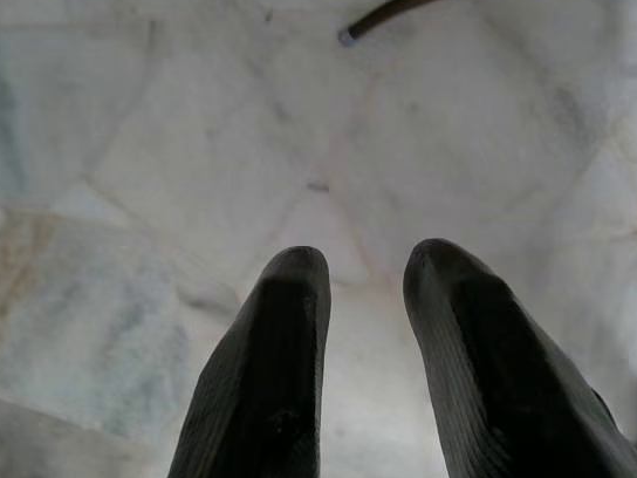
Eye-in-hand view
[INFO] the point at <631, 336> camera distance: 64 cm
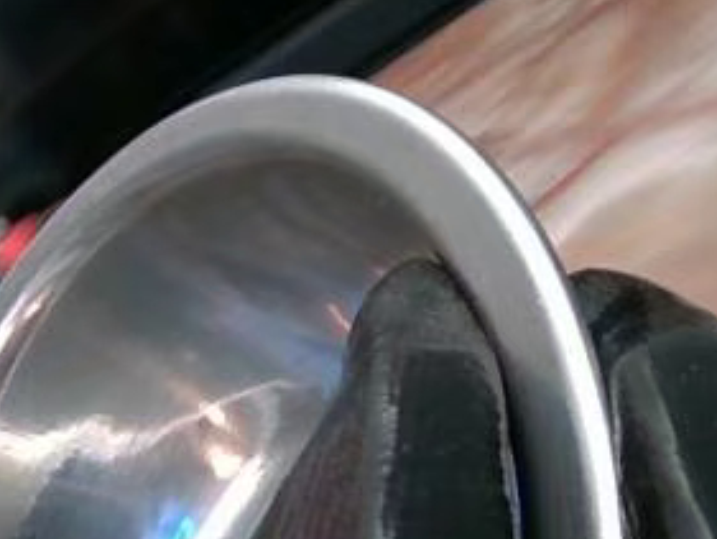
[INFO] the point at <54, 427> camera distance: 16 cm
